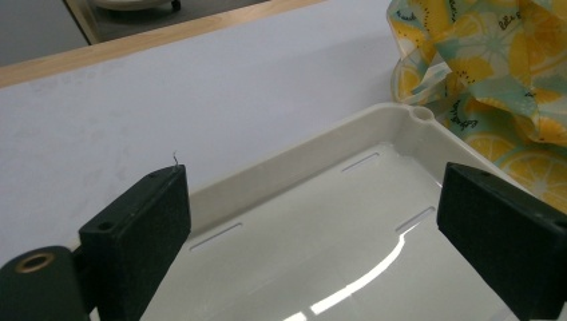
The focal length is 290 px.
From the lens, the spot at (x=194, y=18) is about one thousand five hundred sixty-three millimetres away.
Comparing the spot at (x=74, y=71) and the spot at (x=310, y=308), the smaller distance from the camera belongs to the spot at (x=310, y=308).
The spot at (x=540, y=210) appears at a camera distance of sixty-five millimetres.
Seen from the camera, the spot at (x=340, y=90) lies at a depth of two hundred seventy-four millimetres.
